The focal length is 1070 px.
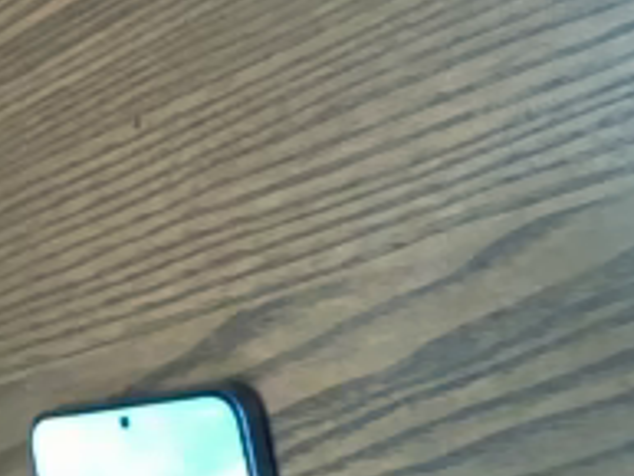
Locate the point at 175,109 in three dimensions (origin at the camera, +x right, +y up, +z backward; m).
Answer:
(-0.036, 0.032, -0.270)

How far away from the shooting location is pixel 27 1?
0.966 feet

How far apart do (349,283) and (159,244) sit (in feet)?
0.18

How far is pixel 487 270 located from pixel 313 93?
0.06 meters

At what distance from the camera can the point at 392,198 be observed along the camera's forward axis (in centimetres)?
24.0

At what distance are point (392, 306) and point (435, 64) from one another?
54 millimetres

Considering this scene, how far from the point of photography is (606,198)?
21.7 cm

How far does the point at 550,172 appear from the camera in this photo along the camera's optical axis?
22.2 centimetres

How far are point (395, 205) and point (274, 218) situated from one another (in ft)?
0.11

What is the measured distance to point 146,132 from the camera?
0.28m

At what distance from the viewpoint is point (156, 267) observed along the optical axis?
27.5cm

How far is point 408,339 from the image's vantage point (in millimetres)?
240

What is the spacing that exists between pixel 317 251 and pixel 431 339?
0.113 feet

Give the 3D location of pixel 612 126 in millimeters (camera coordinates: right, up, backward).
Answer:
(58, 22, -215)

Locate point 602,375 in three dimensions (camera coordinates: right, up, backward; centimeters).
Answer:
(5.7, -2.8, -21.9)

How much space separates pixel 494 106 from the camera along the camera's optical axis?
0.745 feet

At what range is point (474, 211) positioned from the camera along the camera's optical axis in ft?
0.76

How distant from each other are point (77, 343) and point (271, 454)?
6.7 centimetres
